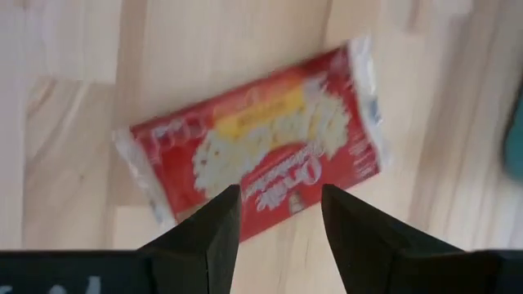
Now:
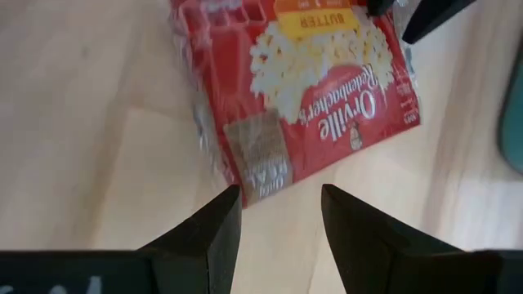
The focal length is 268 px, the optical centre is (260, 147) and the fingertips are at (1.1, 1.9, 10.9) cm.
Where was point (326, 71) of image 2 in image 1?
[263, 156]
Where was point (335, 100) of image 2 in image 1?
[272, 178]
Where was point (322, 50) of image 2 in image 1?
[259, 139]
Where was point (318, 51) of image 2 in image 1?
[255, 141]
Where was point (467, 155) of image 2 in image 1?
[463, 165]
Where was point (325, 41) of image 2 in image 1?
[263, 130]
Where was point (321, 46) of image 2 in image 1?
[258, 136]
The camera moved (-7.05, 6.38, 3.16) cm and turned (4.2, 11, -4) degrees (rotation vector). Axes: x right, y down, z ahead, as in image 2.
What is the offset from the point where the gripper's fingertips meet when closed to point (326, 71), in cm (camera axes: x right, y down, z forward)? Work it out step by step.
Match in image 1: (263, 156)
Lens distortion: small
With the camera's turn undone = (263, 156) rotated by (-4.2, -11, 4) degrees = (210, 174)
Disparity in x = 210 - 326 = -116 px
Pixels from centre = 210 - 260 = -50 px
Depth = (focal length * move right - pixels from centre * move ahead) / disparity = (268 * (-7.05) - (-50) * 3.16) / (-116) = (-1889.4 - (-158)) / (-116) = -1731.4 / (-116) = 14.9 cm
Right of the camera = (x - centre x) * depth / focal length = (326 - 260) * 14.9 / 268 = 3.7 cm
Down from the camera = (y - centre y) * depth / focal length = (71 - 147) * 14.9 / 268 = -4.2 cm
From the fingertips = (right, down, depth) - fingertips = (3.7, -4.2, 14.9) - (1.1, 1.9, 10.9) = (2.6, -6.1, 4.0) cm
Is that point where the fingertips would close? no
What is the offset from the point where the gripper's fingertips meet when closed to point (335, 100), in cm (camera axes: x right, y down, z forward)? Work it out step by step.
Match in image 1: (272, 178)
Lens distortion: small
With the camera's turn undone = (272, 178) rotated by (-4.2, -11, 4) degrees = (217, 198)
Disparity in x = 217 - 335 = -118 px
Pixels from centre = 217 - 260 = -43 px
Depth = (focal length * move right - pixels from centre * move ahead) / disparity = (268 * (-7.05) - (-43) * 3.16) / (-118) = (-1889.4 - (-135.88)) / (-118) = -1753.52 / (-118) = 14.9 cm
Right of the camera = (x - centre x) * depth / focal length = (335 - 260) * 14.9 / 268 = 4.2 cm
Down from the camera = (y - centre y) * depth / focal length = (100 - 147) * 14.9 / 268 = -2.6 cm
From the fingertips = (right, down, depth) - fingertips = (4.2, -2.6, 14.9) - (1.1, 1.9, 10.9) = (3.1, -4.5, 4.0) cm
Is that point where the fingertips would close? no
